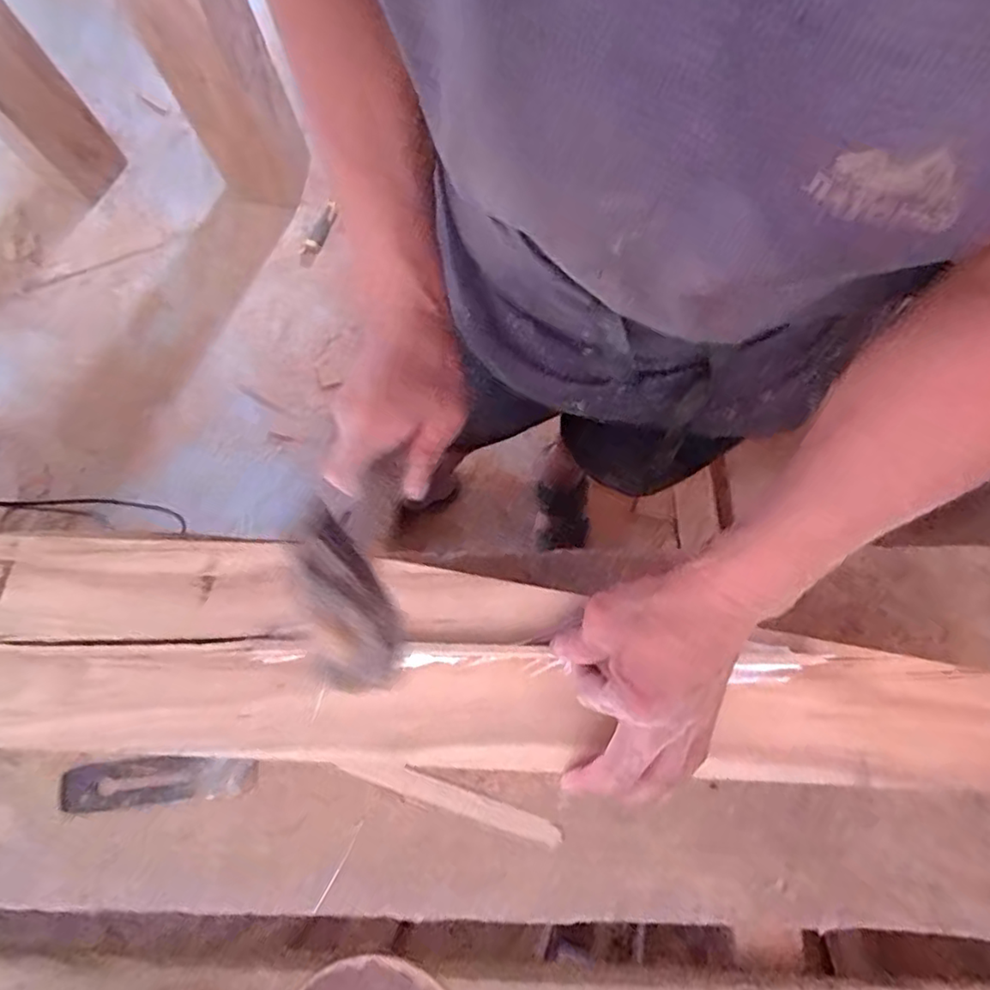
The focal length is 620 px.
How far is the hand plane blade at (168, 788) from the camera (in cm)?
56.0
